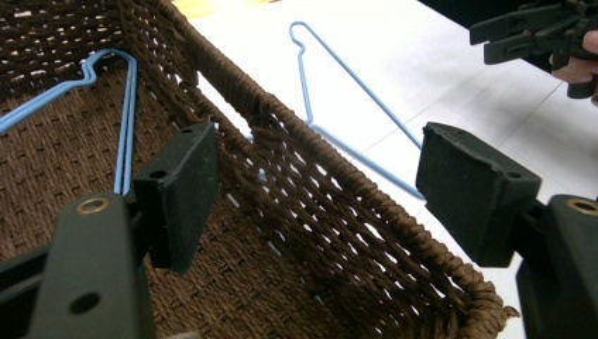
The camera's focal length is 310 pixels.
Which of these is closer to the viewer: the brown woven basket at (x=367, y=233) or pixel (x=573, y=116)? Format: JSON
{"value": "brown woven basket at (x=367, y=233)"}
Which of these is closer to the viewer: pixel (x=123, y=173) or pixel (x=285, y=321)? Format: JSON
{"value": "pixel (x=285, y=321)"}
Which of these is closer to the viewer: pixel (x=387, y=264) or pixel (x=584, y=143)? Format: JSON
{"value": "pixel (x=387, y=264)"}
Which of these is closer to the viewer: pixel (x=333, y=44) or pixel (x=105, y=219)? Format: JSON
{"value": "pixel (x=105, y=219)"}
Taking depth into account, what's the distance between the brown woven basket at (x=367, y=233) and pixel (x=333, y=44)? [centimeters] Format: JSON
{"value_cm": 35.9}
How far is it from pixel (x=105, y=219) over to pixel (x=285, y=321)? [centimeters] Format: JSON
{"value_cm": 16.8}
